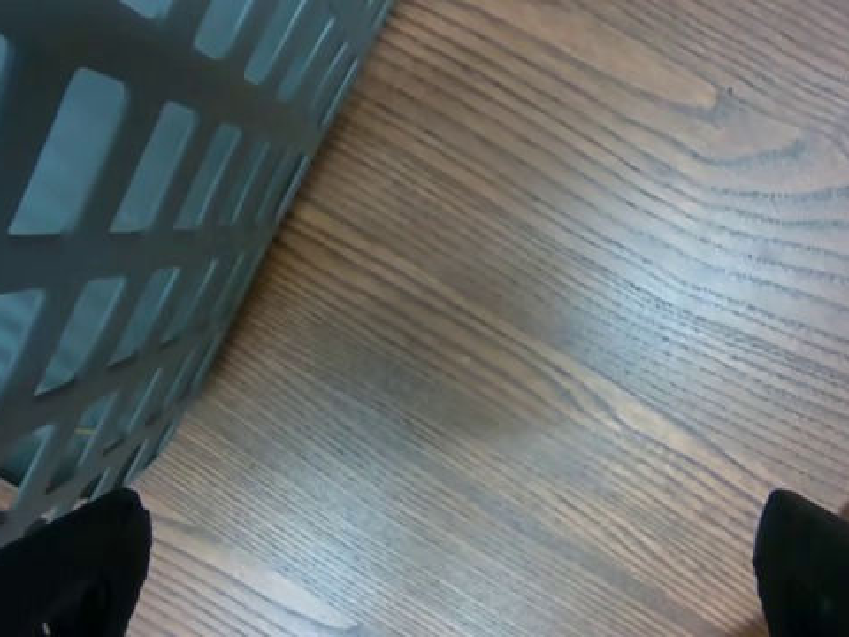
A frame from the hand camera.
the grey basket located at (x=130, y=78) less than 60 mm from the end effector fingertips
No
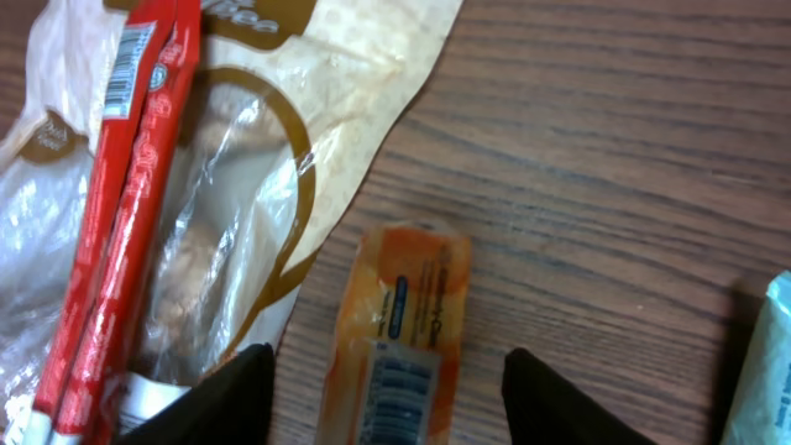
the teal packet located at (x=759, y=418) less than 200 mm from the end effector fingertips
Yes
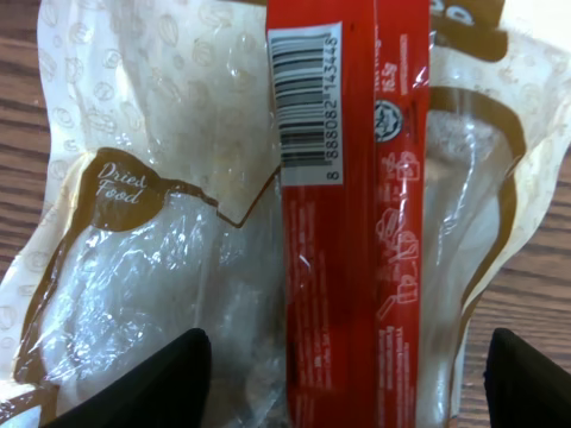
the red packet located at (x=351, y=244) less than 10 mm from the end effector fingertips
No
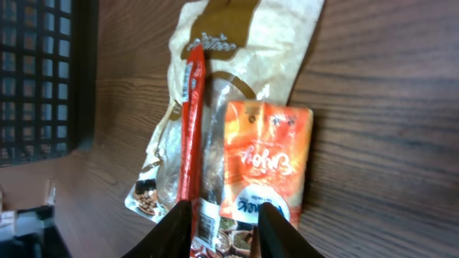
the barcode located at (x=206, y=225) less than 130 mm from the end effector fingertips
Yes
